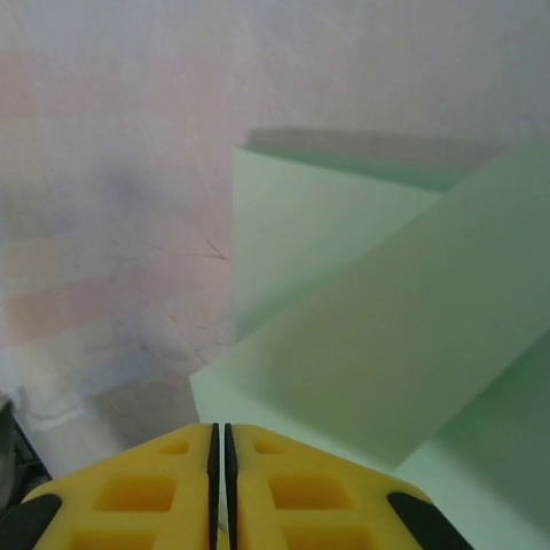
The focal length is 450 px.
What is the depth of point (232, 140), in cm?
11.7
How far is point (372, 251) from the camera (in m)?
0.08
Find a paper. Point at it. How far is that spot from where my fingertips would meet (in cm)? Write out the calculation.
Where the fingertips would meet: at (221, 446), depth ≈ 9.3 cm
Paper: at (369, 363), depth ≈ 8.5 cm
Forward = object depth − fingertip depth = 8.5 − 9.3 = -0.8 cm
Right of the fingertips ≈ 2.8 cm
Down from the fingertips ≈ -1.9 cm
Straight-line distance = √(forward² + right² + down²) = √((-0.8)² + 2.8² + (-1.9)²) = 3.5 cm
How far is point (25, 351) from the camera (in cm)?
34.9
